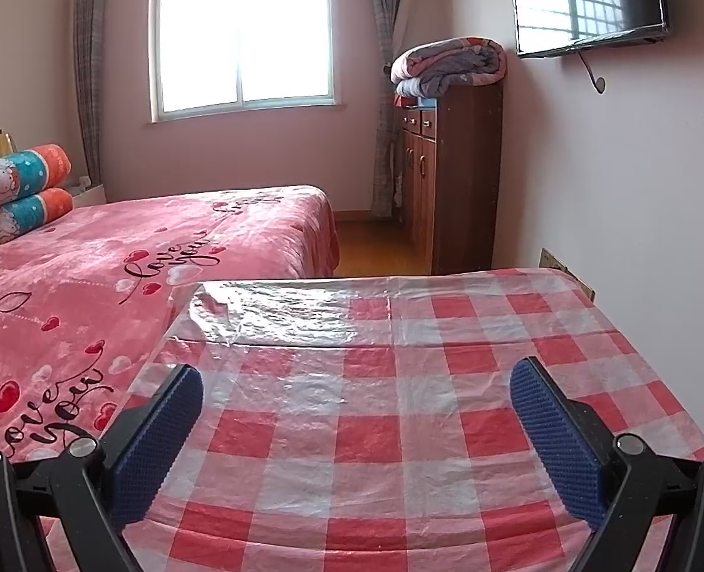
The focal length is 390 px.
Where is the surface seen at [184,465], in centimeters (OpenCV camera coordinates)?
(-14.5, 15.9, 28.7)

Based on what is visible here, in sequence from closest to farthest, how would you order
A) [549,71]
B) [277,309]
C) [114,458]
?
1. [114,458]
2. [277,309]
3. [549,71]

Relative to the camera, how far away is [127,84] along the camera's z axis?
7.457 feet

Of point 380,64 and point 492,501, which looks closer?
point 492,501

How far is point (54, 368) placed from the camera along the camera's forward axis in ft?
1.772

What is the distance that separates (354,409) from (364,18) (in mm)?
2655

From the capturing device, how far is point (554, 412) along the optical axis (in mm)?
82

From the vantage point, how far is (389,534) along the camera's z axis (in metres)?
0.235

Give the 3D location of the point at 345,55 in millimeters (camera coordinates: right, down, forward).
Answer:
(-49, -1573, 2293)

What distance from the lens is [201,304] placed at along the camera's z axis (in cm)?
53.3

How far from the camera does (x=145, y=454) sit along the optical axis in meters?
0.076

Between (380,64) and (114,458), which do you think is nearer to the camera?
(114,458)

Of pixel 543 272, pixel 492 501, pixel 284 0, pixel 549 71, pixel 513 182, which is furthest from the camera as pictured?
pixel 284 0

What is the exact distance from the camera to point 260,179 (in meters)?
2.653

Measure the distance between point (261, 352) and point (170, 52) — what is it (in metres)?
2.917

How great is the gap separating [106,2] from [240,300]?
3.169 m

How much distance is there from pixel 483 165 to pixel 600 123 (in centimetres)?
77.8

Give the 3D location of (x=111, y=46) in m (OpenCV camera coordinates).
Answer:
(-1.899, -1.814, 2.114)

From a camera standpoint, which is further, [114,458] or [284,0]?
[284,0]

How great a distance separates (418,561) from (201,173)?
284.7 cm

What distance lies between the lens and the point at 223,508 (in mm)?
252

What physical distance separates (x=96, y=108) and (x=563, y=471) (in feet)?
10.766

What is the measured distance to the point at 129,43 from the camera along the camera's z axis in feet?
6.990
